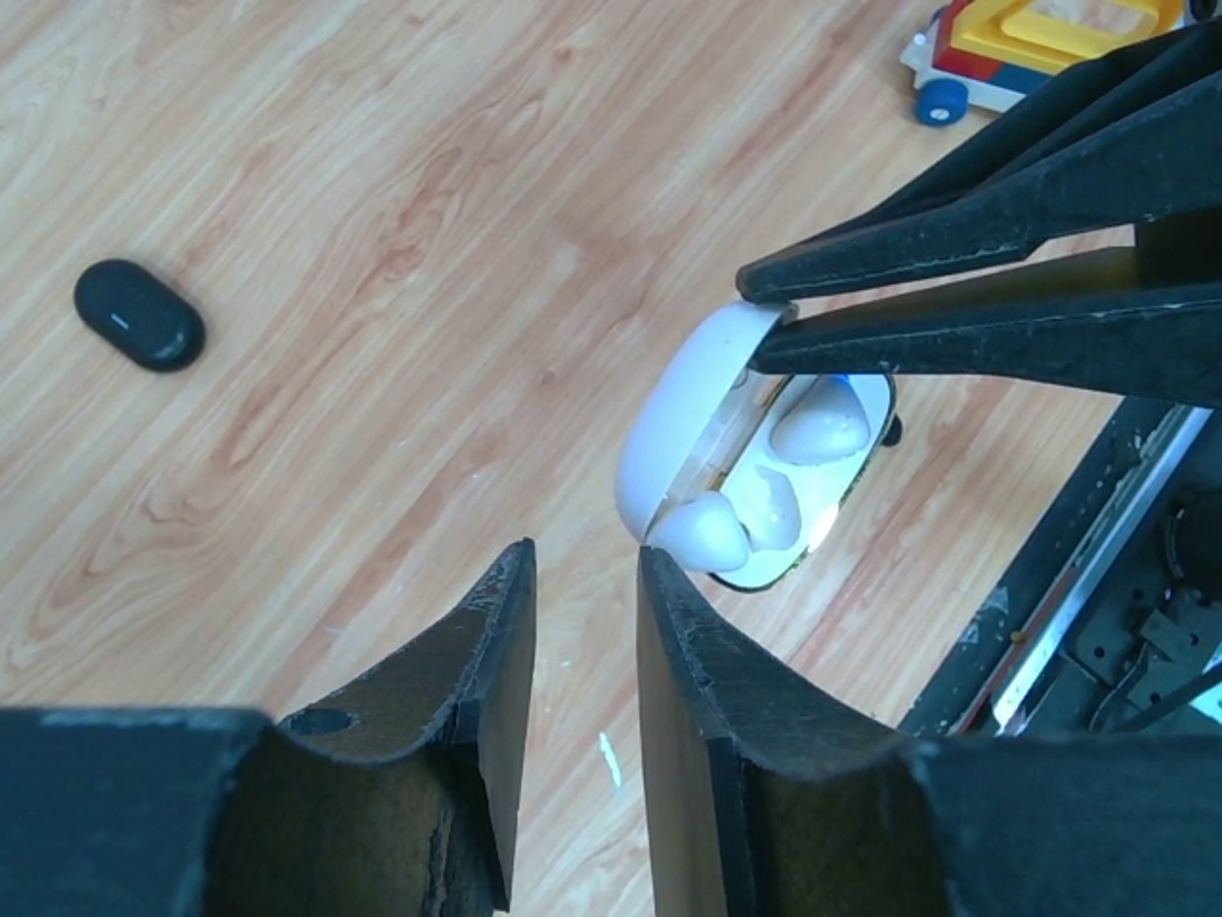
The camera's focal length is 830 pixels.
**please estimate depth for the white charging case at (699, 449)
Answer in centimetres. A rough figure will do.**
~15 cm.

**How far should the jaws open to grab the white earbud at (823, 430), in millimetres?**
~17 mm.

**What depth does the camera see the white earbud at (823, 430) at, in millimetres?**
~153 mm.

